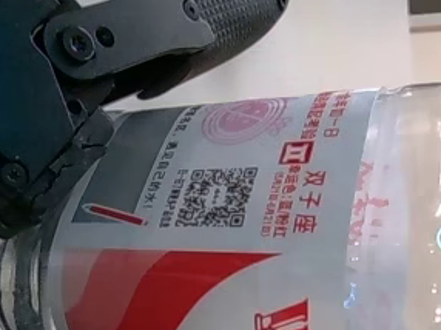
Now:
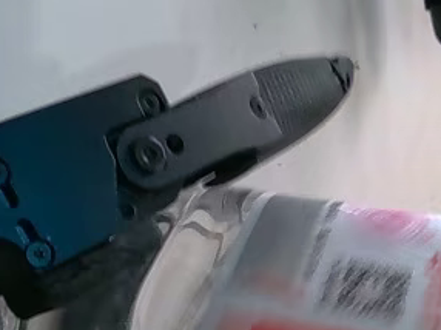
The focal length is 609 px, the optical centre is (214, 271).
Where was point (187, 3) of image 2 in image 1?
out of view
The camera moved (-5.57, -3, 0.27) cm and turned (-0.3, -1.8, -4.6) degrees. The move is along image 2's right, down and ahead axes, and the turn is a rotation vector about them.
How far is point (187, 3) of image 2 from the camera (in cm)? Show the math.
Match in image 1: out of view, so can't triangulate
Estimated depth ≈ 19.4 cm
